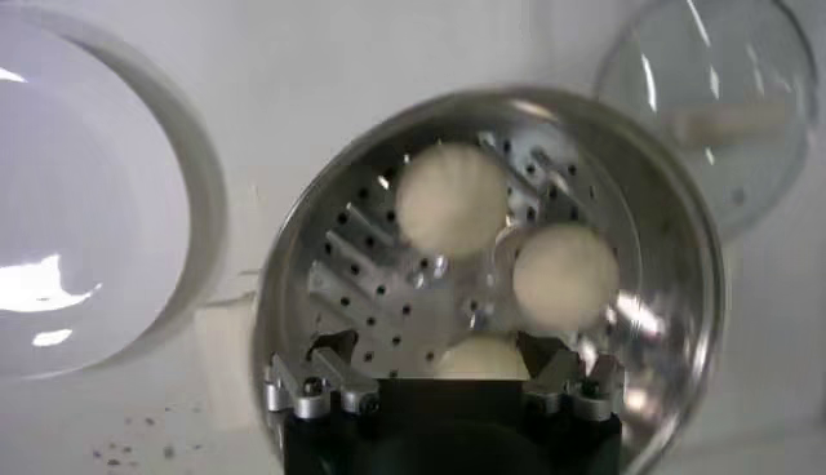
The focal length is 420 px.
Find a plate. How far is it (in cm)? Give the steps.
Pixel: (93, 189)
Edge pixels: (94, 58), (94, 362)
Apparent span = 362 - 58 = 304 px
Physical span ≈ 27.9 cm
Distance from the camera = focal length * physical span / apparent span = 420 * 27.9 / 304 = 38.5 cm
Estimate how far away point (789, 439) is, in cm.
59.2
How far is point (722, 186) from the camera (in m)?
0.503
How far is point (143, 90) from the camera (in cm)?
38.7
